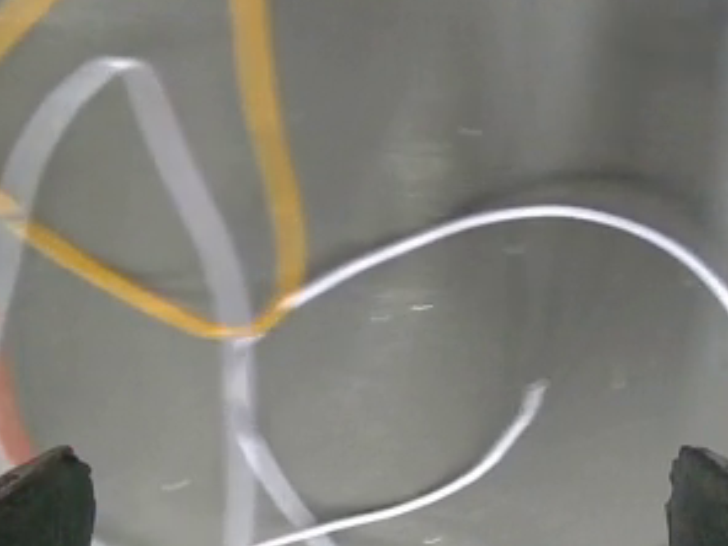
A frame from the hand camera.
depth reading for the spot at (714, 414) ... 19 centimeters
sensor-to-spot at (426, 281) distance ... 19 centimeters
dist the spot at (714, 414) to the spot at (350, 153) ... 9 centimeters
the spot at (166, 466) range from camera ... 22 centimeters
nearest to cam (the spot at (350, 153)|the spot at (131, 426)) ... the spot at (350, 153)
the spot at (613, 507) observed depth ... 20 centimeters
